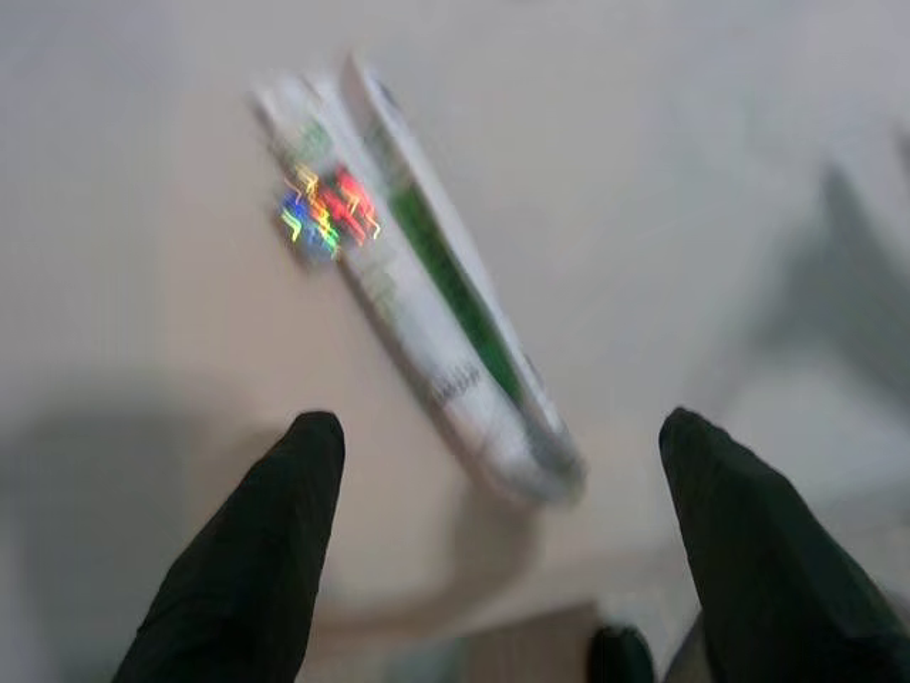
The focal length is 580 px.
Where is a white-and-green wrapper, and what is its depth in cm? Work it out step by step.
Position in the image: (414, 271)
Opposite edges: (288, 75), (522, 503)
Apparent size = √((522 − 288)² + (503 − 75)²) = 488 px
Real size ≈ 13.5 cm
Depth = focal length × real size / apparent size = 580 × 13.5 / 488 = 16.0 cm
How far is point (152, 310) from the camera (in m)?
0.140
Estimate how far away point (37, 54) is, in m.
0.153
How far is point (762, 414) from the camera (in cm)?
16.2
